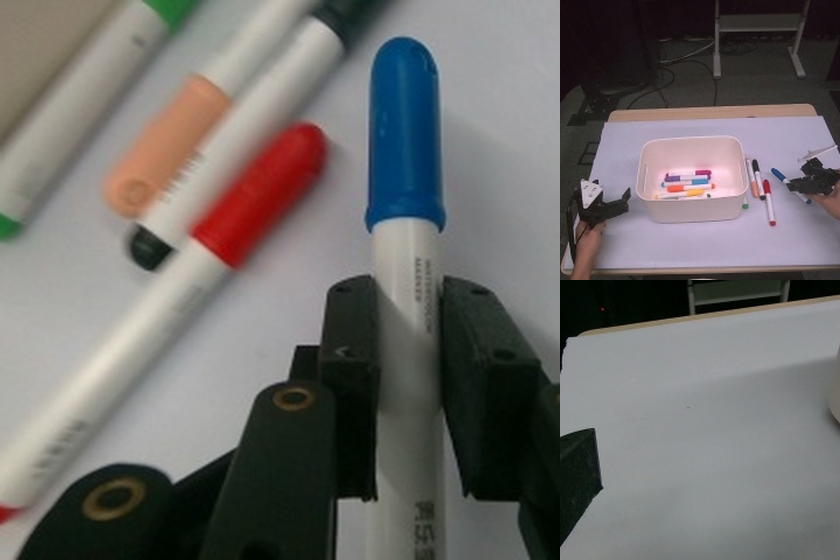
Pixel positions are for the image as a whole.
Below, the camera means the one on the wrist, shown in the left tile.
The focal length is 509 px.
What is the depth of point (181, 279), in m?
0.14
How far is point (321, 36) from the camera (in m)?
0.15
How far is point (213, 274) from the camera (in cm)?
13.9
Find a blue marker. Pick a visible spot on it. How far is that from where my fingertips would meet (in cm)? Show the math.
Where the fingertips would meet: at (397, 309), depth ~ 11.2 cm
Blue marker: at (405, 234), depth ~ 9.7 cm
Ahead = object depth - fingertip depth = 9.7 - 11.2 = -1.5 cm
Right of the fingertips ~ 0.0 cm
Down from the fingertips ~ -1.5 cm
Straight-line distance = sqrt(ahead**2 + right**2 + down**2) = sqrt((-1.5)**2 + 0.0**2 + (-1.5)**2) = 2.1 cm
